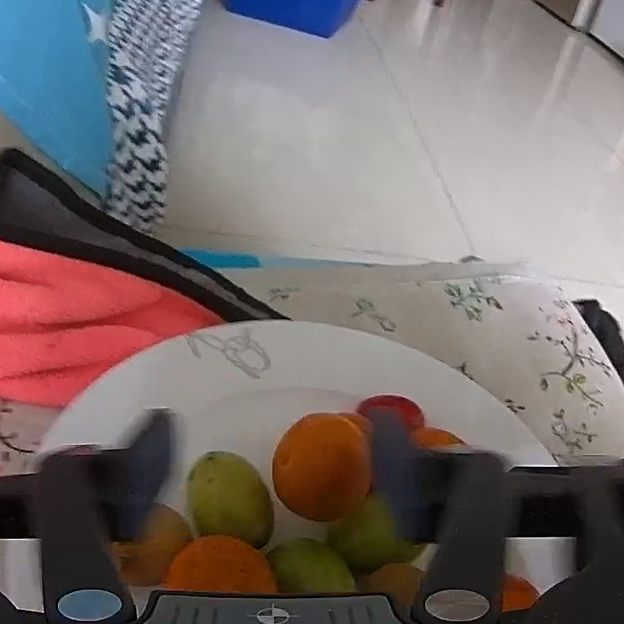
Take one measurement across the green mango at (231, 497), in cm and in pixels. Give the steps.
Real span ≈ 2.8 cm
Endpoints: (186, 489), (273, 506)
Span in pixels = sqrt((273 - 186)^2 + (506 - 489)^2) = 89 px
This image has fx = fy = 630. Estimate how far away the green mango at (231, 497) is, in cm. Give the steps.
Distance from the camera = focal length * real span / span in pixels = 630 * 2.8 / 89 = 19.8 cm
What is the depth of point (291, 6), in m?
1.572
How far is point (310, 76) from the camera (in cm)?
138.2
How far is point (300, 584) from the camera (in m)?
0.164
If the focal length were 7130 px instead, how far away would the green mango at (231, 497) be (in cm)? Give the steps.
Distance from the camera = focal length * real span / span in pixels = 7130 * 2.8 / 89 = 224.3 cm
